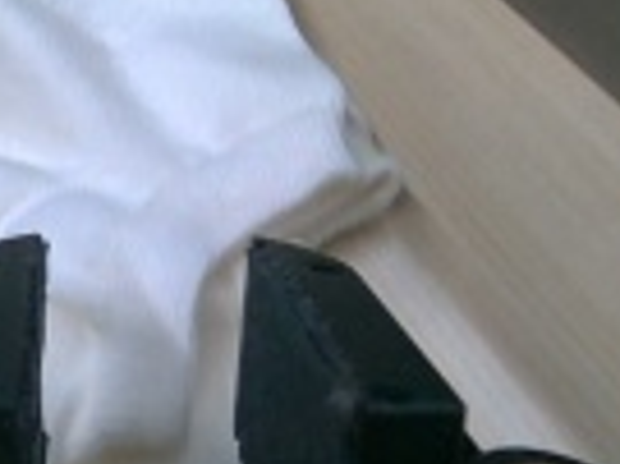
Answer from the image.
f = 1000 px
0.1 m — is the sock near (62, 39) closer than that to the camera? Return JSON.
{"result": false}

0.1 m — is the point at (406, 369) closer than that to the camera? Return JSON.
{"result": true}

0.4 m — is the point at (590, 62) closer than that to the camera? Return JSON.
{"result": true}

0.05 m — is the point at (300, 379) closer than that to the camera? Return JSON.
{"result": false}

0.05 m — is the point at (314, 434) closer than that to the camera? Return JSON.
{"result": false}

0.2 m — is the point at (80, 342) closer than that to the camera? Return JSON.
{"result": true}

